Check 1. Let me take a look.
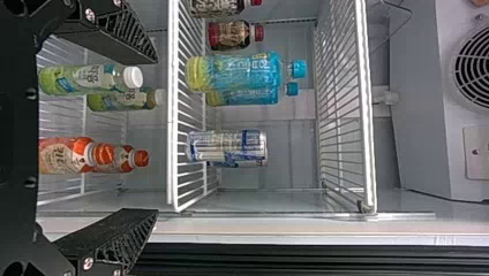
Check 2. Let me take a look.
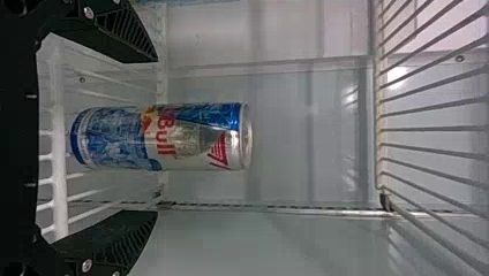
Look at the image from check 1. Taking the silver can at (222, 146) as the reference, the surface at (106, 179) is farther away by 27cm.
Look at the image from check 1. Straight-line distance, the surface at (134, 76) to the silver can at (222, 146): 22cm.
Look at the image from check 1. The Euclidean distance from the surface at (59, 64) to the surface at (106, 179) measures 31cm.
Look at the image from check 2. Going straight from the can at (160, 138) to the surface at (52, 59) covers 10cm.
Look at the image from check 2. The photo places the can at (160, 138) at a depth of 17cm.
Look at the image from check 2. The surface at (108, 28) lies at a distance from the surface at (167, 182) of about 25cm.
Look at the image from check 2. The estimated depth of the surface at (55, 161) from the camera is 17cm.
